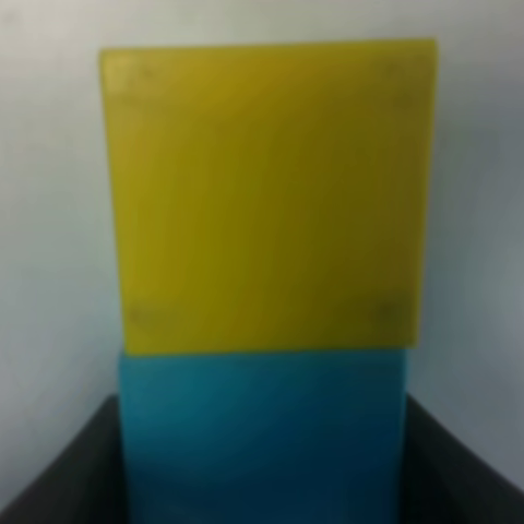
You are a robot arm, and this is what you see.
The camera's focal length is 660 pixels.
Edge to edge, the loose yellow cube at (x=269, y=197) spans 4.3 centimetres.
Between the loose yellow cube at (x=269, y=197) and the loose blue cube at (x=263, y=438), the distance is 3.7 centimetres.
